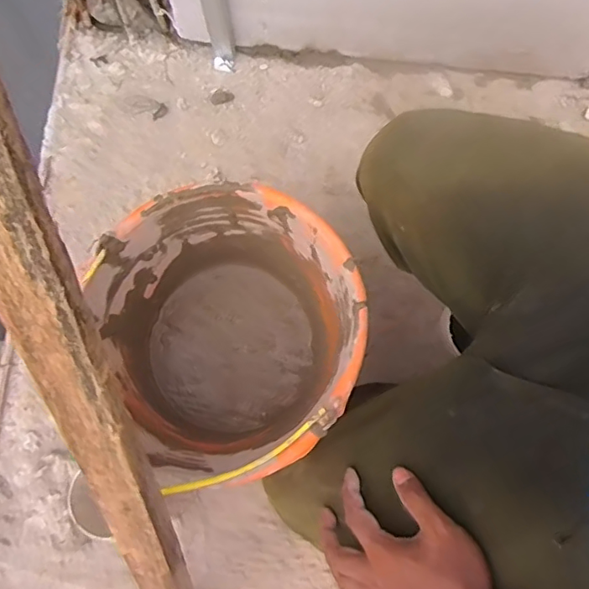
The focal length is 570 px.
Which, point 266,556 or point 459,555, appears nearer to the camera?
point 459,555

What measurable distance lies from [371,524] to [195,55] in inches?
27.33

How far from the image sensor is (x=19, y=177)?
0.210 meters

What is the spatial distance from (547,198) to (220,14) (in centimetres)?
50.2

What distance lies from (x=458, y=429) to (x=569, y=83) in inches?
23.66

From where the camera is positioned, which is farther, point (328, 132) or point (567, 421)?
point (328, 132)

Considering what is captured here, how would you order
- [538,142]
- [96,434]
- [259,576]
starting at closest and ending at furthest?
[96,434] < [538,142] < [259,576]

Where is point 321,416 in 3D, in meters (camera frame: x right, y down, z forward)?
(0.025, 0.114, 0.528)

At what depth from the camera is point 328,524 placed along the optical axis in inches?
21.54

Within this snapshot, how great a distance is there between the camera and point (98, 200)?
0.810m

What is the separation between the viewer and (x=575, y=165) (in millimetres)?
488

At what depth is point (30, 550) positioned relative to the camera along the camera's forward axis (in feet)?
2.359

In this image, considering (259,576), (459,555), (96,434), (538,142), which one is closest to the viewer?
(96,434)

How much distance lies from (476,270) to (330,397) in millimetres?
182

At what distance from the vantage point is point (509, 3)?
2.293 ft

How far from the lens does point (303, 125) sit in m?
0.825

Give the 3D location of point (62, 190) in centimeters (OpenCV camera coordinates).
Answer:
(-33.2, -14.8, 80.8)

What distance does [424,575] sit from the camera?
46.2 cm

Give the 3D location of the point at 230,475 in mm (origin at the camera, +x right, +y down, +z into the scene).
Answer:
(-60, 168, 525)

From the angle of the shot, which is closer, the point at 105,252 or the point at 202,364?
the point at 105,252

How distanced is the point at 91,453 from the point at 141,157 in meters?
0.574

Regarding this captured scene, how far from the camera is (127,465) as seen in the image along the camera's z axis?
35.3cm

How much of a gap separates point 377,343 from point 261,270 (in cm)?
18.2
